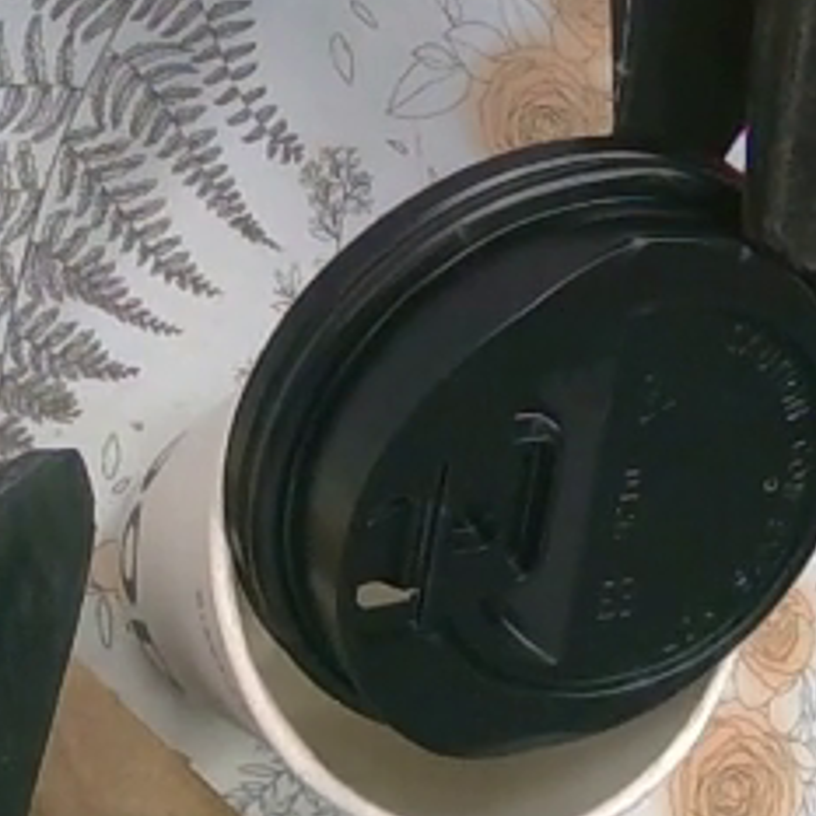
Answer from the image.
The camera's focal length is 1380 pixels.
(1) What's the actual width across the black round lid? Round it.
Solution: 0.08 m.
